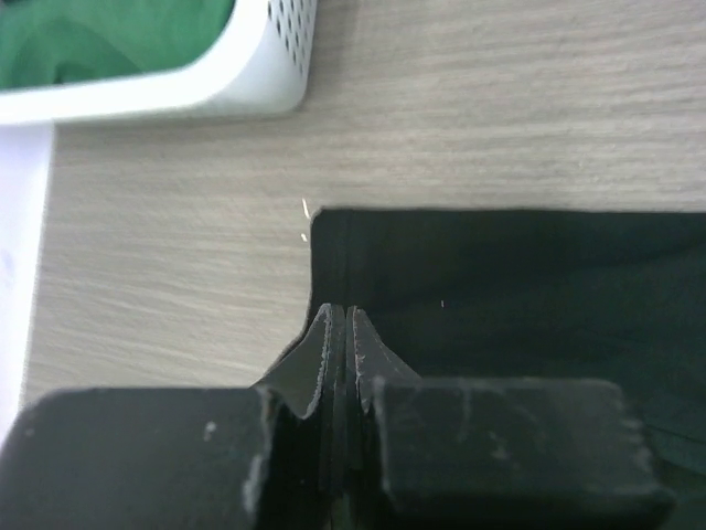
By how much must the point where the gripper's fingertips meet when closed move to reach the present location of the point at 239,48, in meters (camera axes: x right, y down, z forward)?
(-0.041, -0.103, 0.017)

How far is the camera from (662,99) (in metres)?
0.20

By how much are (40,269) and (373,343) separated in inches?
14.08

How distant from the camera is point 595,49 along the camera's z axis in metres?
0.21

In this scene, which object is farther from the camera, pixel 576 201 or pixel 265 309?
pixel 265 309

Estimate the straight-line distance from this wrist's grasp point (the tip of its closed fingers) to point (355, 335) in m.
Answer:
0.03

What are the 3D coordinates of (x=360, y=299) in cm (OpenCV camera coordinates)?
(0.3, 1.8, 24.8)

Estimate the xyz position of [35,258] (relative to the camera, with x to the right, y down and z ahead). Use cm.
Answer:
(-26.4, -0.7, 35.6)

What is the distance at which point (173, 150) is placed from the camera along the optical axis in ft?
1.01

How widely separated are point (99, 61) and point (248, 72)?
0.11 meters

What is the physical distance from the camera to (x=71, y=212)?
0.34m

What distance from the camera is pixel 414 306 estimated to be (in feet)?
0.77

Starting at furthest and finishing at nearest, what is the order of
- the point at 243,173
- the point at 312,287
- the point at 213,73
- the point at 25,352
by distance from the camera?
1. the point at 25,352
2. the point at 243,173
3. the point at 312,287
4. the point at 213,73

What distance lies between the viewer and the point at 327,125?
26.5 cm

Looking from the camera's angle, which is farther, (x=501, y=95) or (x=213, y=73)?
(x=501, y=95)

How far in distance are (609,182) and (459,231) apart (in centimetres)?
7.4

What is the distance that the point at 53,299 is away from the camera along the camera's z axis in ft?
1.12

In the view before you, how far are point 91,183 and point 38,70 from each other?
90 mm

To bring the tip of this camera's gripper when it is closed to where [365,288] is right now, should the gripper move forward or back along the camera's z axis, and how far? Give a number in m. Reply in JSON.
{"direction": "forward", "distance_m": 0.098}

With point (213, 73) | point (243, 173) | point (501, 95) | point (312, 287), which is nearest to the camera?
point (213, 73)

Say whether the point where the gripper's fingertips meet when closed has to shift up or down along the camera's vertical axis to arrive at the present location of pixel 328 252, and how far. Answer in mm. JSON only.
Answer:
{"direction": "up", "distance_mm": 27}

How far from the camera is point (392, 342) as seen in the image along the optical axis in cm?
23.7

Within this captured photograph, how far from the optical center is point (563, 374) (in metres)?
0.21

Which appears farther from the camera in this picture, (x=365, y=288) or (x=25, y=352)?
(x=25, y=352)

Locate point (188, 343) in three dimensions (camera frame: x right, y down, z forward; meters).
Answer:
(-0.111, 0.051, 0.290)

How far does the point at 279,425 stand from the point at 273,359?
0.23 meters

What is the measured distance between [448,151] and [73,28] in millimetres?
225
